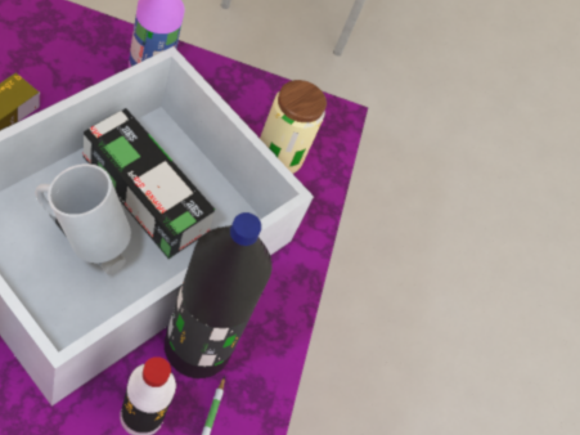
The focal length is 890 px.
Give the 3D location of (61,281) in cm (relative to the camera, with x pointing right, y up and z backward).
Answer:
(-29.7, -8.3, -115.3)

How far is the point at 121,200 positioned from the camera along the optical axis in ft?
4.027

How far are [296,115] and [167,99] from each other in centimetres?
21.8

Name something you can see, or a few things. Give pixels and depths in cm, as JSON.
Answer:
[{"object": "box", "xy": [148, 183], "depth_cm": 118.3}]

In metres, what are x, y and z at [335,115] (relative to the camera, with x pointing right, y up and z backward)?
(0.072, 0.163, -1.417)

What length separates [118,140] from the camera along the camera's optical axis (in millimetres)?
1205

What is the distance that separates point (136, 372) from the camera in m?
0.999

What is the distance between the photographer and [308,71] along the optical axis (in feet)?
8.815

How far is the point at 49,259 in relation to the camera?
1165mm

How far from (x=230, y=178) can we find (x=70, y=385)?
383mm

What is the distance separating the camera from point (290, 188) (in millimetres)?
1184

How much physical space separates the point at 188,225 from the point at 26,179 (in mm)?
244

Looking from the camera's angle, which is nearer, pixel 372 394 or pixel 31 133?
pixel 31 133

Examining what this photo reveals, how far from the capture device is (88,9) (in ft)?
4.606

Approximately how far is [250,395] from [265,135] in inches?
14.59

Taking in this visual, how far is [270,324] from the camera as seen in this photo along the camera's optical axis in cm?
120.0
